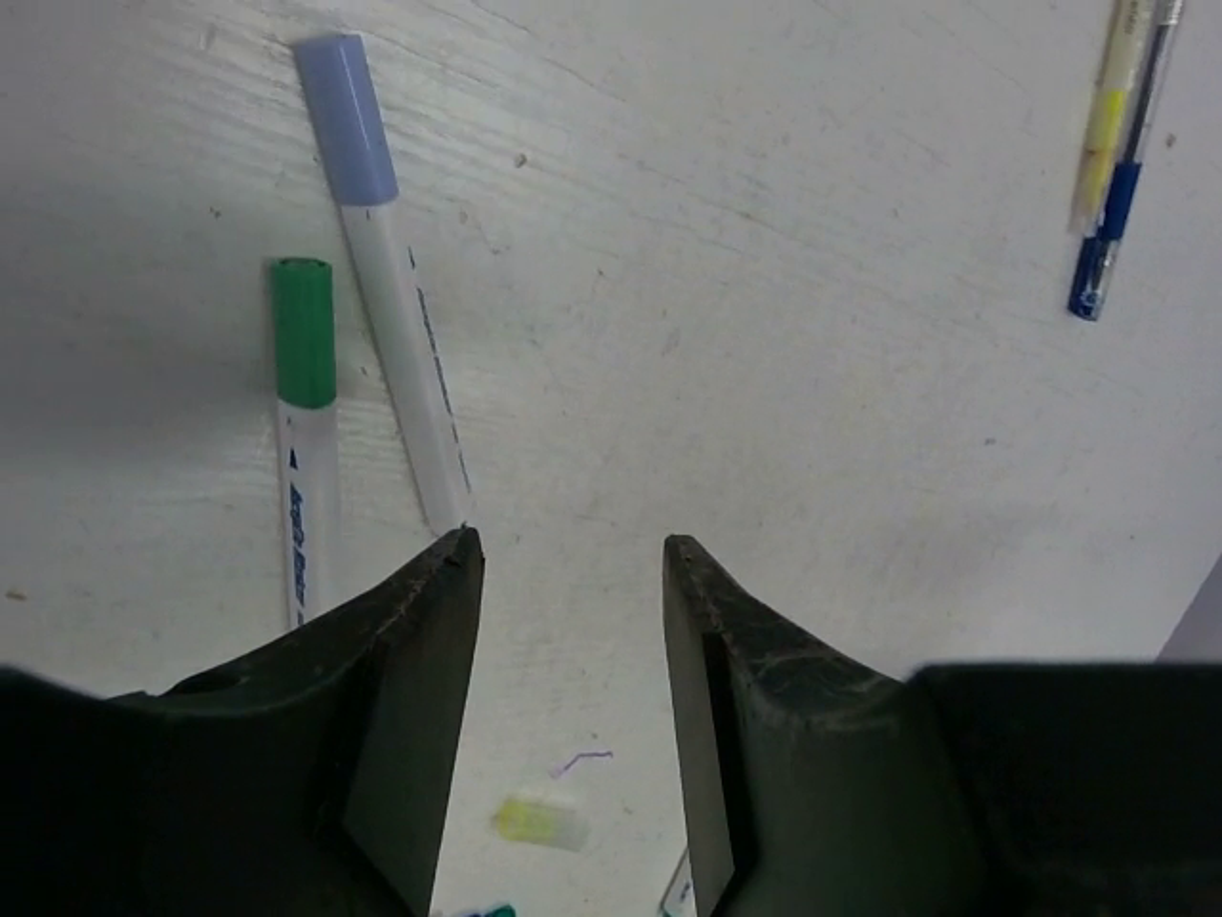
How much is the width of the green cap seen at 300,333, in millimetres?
12 mm
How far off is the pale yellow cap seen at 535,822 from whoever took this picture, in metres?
0.285 m
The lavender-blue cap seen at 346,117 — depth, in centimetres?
14.7 cm
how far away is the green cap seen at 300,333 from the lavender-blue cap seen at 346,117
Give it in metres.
0.044 m
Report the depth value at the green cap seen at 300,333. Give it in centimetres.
15.7 cm
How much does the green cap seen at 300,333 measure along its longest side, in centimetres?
3.2 cm
